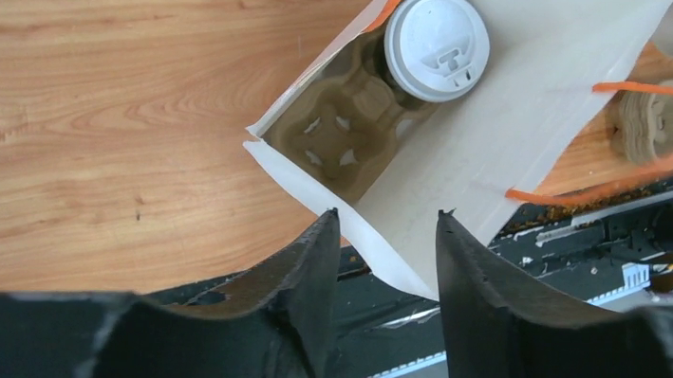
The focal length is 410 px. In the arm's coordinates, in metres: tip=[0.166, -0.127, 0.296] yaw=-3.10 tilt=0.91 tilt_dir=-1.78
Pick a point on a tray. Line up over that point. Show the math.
Tray: pixel (333, 131)
Where the gripper would land: (303, 183)
Error right in the image ~ 0.028 m
Error up in the image ~ 0.054 m
Image right, in the arm's axes = (cos(yaw), sin(yaw)) = (cos(-3.10), sin(-3.10)) = (-0.999, -0.042)
Image up, in the arm's axes = (-sin(yaw), cos(yaw)) = (0.042, -0.999)
Move = error right * image right + error up * image up = 0.028 * (-0.999, -0.042) + 0.054 * (0.042, -0.999) = (-0.026, -0.055) m
Target = tip + move = (0.166, -0.127) + (-0.026, -0.055) = (0.140, -0.182) m
Distance to move = sqrt((-0.026)**2 + (-0.055)**2) = 0.061 m
Lined up before moving (within 0.02 m)? 0.061 >= 0.02, so no
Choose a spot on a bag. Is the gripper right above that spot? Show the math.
Bag: pixel (514, 83)
Where the gripper would land: (303, 183)
Error right in the image ~ 0.127 m
Error up in the image ~ 0.079 m
Image right, in the arm's axes = (cos(yaw), sin(yaw)) = (cos(-3.10), sin(-3.10)) = (-0.999, -0.042)
Image up, in the arm's axes = (-sin(yaw), cos(yaw)) = (0.042, -0.999)
Move = error right * image right + error up * image up = 0.127 * (-0.999, -0.042) + 0.079 * (0.042, -0.999) = (-0.124, -0.084) m
Target = tip + move = (0.166, -0.127) + (-0.124, -0.084) = (0.042, -0.211) m
Distance to move = sqrt((-0.124)**2 + (-0.084)**2) = 0.150 m
Lined up (within 0.02 m)? 0.150 >= 0.02, so no
